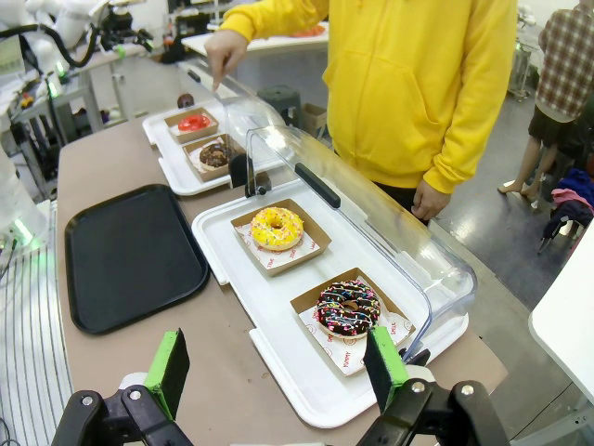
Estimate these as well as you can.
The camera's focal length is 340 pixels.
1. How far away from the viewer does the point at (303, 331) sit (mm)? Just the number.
474
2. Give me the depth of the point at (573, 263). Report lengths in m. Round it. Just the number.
0.57
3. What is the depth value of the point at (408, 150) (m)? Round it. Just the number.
0.65
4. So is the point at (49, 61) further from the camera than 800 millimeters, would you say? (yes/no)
yes
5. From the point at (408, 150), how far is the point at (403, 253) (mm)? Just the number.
365
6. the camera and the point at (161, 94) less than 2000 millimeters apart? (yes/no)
no
